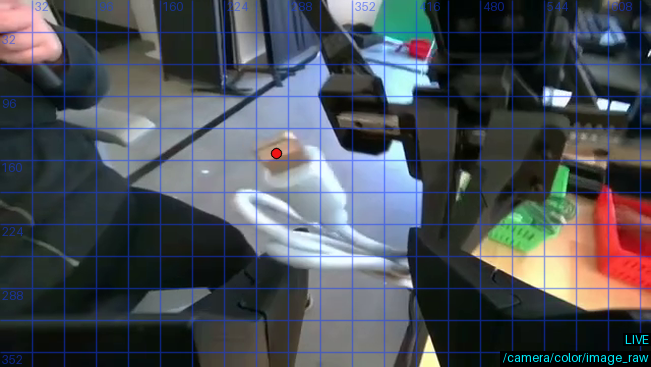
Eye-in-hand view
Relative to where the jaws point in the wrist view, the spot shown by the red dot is 1.3 inches up.
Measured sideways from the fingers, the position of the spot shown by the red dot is 1.0 inches to the left.
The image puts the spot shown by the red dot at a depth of 3.3 inches.
